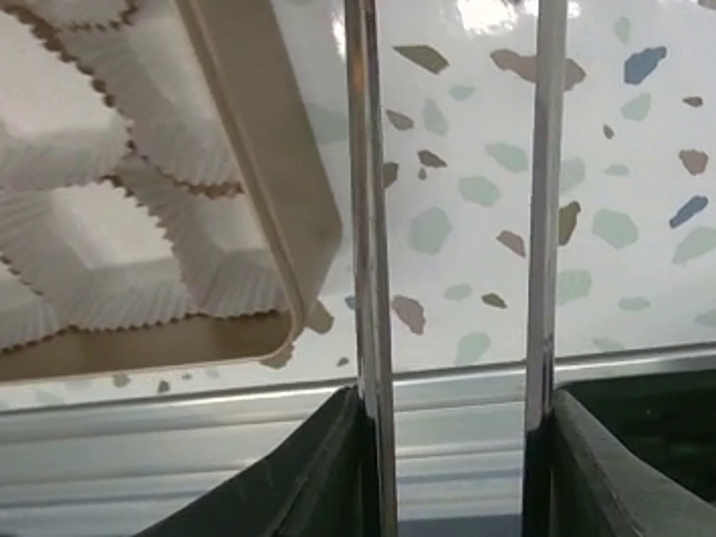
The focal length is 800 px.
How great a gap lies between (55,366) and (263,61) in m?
0.148

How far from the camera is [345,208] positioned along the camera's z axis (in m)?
0.309

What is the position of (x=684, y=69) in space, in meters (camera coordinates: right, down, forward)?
(0.107, -0.065, 0.251)

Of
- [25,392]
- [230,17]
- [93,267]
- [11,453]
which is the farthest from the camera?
[11,453]

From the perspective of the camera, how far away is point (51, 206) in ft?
1.053

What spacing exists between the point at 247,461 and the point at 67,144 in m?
0.172

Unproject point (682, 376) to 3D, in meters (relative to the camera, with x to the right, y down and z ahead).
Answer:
(0.134, 0.044, 0.312)

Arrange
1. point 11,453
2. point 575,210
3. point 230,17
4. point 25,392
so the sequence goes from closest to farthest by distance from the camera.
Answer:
point 230,17, point 575,210, point 25,392, point 11,453

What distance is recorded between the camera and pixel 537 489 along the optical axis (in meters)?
0.126

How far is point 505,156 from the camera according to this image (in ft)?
0.923

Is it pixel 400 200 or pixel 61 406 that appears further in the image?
pixel 61 406

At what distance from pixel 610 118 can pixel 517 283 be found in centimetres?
7.6

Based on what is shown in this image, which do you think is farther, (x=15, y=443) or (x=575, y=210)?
(x=15, y=443)

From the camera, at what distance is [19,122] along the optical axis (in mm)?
312

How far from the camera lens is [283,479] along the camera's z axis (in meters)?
0.099

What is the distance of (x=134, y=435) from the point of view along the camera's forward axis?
40.3 cm

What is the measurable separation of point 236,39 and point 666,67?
0.136 meters

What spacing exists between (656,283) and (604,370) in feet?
0.154

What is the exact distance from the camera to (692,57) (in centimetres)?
24.8

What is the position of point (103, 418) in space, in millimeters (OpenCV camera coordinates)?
(-122, 73, 400)

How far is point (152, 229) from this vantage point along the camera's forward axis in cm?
32.7

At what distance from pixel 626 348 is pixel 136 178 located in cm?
19.8

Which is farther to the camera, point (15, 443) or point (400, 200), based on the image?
point (15, 443)
